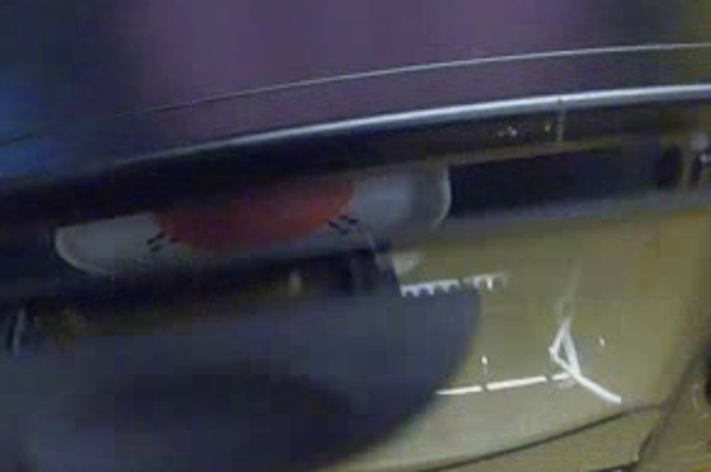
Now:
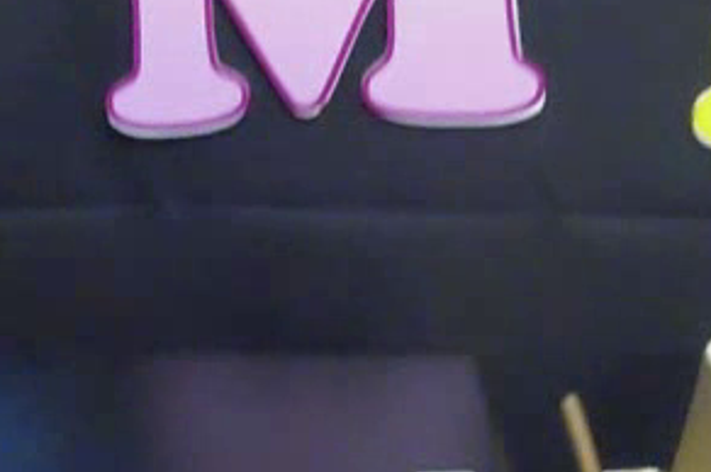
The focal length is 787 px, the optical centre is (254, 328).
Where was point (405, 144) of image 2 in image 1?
out of view
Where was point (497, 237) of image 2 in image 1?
out of view
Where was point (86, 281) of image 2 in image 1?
out of view
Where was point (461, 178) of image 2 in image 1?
out of view
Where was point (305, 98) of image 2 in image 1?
out of view
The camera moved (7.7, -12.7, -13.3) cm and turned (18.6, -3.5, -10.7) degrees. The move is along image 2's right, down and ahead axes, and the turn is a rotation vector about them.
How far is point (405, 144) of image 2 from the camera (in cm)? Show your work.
Same point in image 1: out of view, so can't triangulate
Depth ≈ 65.3 cm
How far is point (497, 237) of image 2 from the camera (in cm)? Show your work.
Same point in image 1: out of view, so can't triangulate
Depth ≈ 68.0 cm
